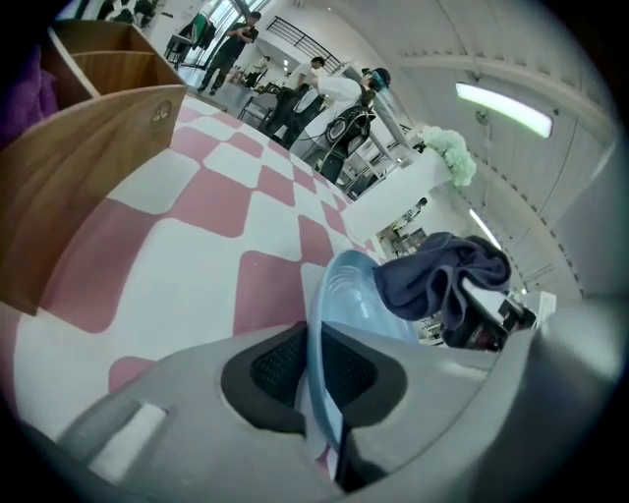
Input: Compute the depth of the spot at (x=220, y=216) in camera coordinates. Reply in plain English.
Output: In this image, the depth of the spot at (x=220, y=216) is roughly 4.8 inches.
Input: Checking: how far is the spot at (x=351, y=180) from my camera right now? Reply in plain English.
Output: From where the picture was taken, the spot at (x=351, y=180) is about 98.2 inches away.
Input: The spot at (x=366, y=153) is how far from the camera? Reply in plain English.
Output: Looking through the camera, the spot at (x=366, y=153) is about 164.9 inches away.
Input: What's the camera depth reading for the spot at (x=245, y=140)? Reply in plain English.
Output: The camera depth at the spot at (x=245, y=140) is 8.9 inches.
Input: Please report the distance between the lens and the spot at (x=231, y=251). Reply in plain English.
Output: The spot at (x=231, y=251) has a depth from the camera of 4.5 inches.
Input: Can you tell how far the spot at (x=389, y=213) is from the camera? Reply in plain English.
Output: The camera sees the spot at (x=389, y=213) at a depth of 11.3 inches.
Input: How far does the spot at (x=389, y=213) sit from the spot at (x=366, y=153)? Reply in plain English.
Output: The actual distance between the spot at (x=366, y=153) and the spot at (x=389, y=213) is close to 205.2 inches.
